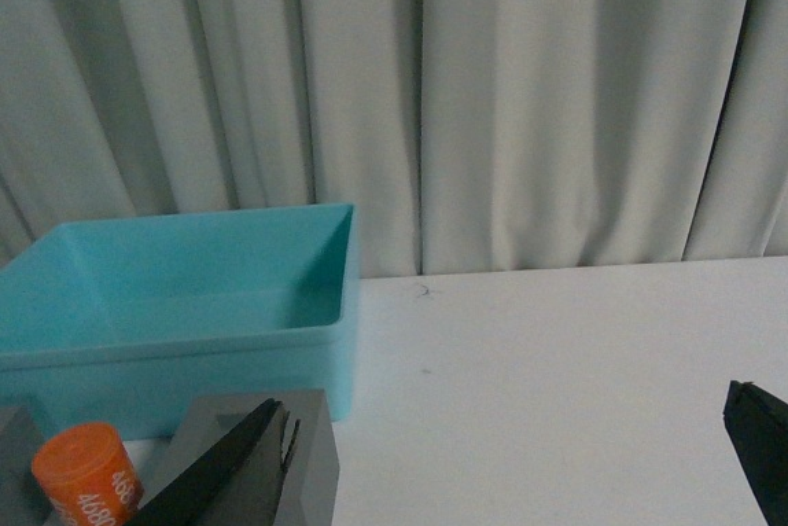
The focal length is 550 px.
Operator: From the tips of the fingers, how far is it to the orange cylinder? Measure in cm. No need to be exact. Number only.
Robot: 33
